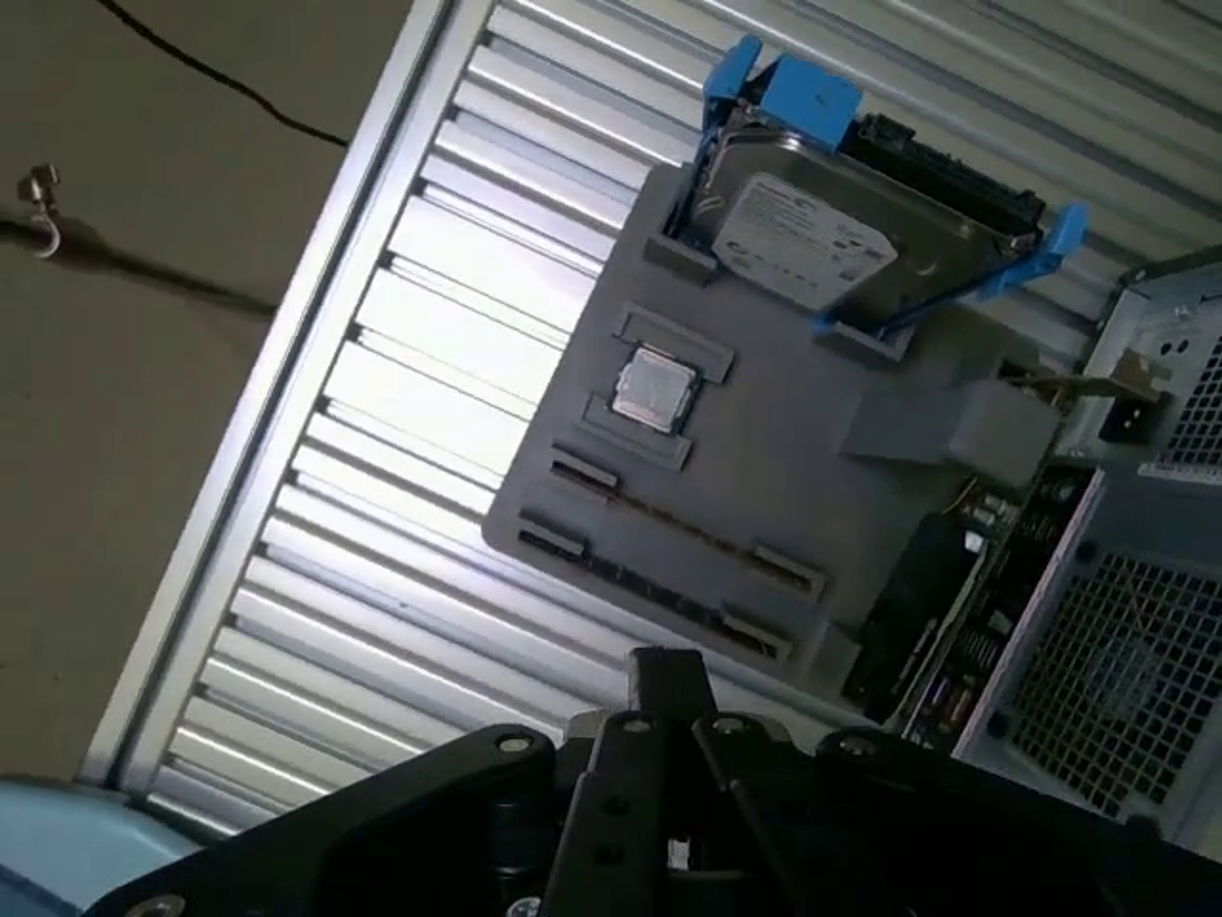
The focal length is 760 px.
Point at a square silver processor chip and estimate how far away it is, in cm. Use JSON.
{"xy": [655, 386], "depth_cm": 35.8}
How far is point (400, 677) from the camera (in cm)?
38.3
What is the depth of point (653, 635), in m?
0.383
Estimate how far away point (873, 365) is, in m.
0.360
